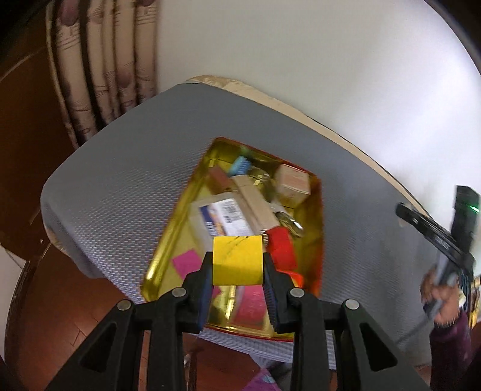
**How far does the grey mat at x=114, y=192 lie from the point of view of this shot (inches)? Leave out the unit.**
9.2

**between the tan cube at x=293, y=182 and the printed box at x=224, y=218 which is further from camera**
tan cube

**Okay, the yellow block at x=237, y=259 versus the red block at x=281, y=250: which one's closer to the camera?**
yellow block

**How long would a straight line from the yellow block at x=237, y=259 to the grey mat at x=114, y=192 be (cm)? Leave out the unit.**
23.1

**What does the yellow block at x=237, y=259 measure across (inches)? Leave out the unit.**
1.2

